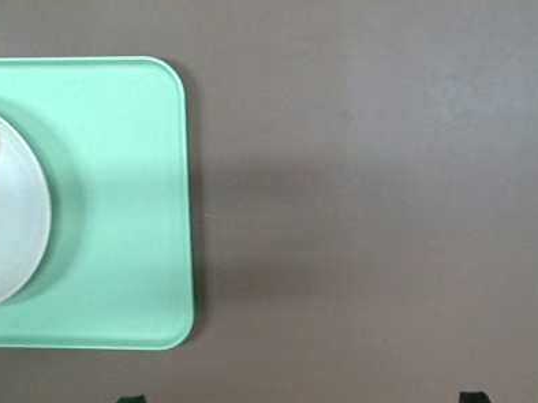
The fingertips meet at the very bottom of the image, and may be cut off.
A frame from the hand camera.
To be in line with the tray at (116, 208), the fingertips should slide 18.9 centimetres to the left.
To bring the jaws onto the tray at (116, 208) vertically in the wrist view, the gripper should travel 2.4 centimetres up.
The tray at (116, 208) has a depth from the camera of 48.0 centimetres.
